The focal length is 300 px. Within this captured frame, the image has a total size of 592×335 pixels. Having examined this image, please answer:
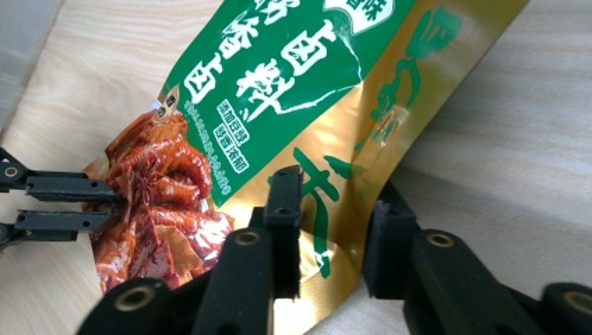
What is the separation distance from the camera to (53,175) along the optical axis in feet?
0.528

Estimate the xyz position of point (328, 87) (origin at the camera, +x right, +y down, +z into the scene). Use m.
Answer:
(0.013, -0.031, 0.117)

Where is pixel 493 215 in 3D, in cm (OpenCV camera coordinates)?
(5.9, 1.4, 9.0)

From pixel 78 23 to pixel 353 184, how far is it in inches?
12.86

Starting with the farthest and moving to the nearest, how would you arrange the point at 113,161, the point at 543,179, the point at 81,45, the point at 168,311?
the point at 81,45
the point at 113,161
the point at 543,179
the point at 168,311

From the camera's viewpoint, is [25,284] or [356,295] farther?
[25,284]

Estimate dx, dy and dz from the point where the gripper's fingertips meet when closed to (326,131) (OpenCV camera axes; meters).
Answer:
(0.003, -0.020, 0.001)

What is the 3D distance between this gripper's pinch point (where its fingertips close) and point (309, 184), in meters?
0.012

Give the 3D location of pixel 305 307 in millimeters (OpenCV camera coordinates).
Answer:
(3, 49, 106)

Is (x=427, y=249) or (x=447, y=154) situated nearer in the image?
(x=427, y=249)

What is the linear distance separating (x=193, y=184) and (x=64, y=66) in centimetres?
23.8

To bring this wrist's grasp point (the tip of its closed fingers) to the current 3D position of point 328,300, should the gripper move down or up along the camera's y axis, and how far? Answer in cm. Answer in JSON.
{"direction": "down", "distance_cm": 3.9}

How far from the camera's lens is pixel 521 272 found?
83mm

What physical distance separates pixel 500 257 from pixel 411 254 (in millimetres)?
38

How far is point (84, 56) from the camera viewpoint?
25.9 centimetres

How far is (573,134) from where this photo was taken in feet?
0.277

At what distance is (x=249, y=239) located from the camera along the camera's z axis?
69mm

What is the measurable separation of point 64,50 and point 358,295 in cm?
33.6

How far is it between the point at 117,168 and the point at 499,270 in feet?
0.605

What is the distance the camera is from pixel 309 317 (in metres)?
0.105

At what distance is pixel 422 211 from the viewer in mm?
101

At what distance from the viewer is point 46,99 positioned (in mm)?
280

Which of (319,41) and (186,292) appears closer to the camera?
(186,292)

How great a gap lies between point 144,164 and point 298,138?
0.091 m

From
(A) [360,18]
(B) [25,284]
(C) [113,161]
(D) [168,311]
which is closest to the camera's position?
(D) [168,311]

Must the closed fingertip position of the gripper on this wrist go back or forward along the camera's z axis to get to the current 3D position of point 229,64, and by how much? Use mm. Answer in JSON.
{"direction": "forward", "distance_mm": 32}

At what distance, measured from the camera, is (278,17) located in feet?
0.453
